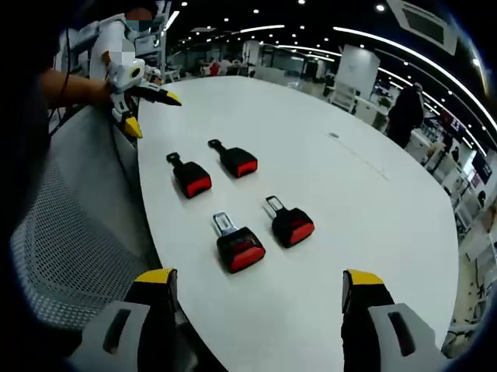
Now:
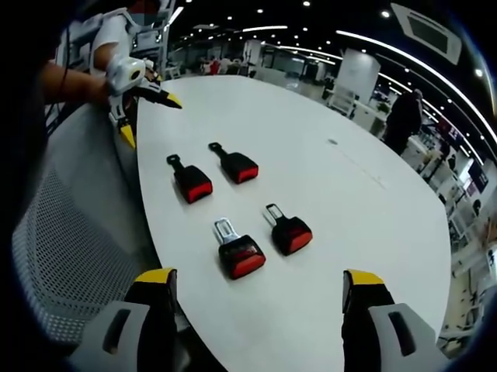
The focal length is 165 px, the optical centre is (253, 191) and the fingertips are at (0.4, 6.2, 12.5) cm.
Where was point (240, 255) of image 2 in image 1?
[239, 247]
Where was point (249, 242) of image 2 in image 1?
[248, 235]
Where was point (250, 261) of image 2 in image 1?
[249, 253]
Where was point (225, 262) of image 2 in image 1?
[224, 255]
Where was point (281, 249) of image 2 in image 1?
[282, 241]
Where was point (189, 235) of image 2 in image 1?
[188, 229]
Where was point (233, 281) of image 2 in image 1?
[232, 275]
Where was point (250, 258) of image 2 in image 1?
[249, 250]
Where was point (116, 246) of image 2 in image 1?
[116, 240]
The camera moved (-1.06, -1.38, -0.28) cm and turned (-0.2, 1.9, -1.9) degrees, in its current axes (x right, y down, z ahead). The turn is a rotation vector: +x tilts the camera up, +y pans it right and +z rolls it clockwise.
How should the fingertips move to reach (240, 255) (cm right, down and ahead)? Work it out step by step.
In image 1: (239, 247)
Lens distortion: too large to triangulate
Estimated depth ~ 19.6 cm
Right of the camera ~ -1.6 cm
Down from the camera ~ 8.0 cm
From the fingertips = (right, down, depth) - fingertips = (-1.6, 8.0, 19.6) - (0.4, 6.2, 12.5) = (-2.0, 1.8, 7.1) cm
Would the fingertips close on that exact spot? no
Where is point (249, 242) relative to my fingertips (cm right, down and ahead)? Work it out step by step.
In image 1: (248, 235)
Lens distortion: small
Corrected for the turn = (248, 235) rotated by (0.2, -1.9, 1.9) degrees = (241, 234)
Shift in x = 241 - 249 = -8 px, too small to triangulate
Estimated depth ~ 20.8 cm
Right of the camera ~ -0.5 cm
Down from the camera ~ 6.7 cm
From the fingertips = (right, down, depth) - fingertips = (-0.5, 6.7, 20.8) - (0.4, 6.2, 12.5) = (-0.9, 0.5, 8.3) cm
Would the fingertips close on that exact spot? no
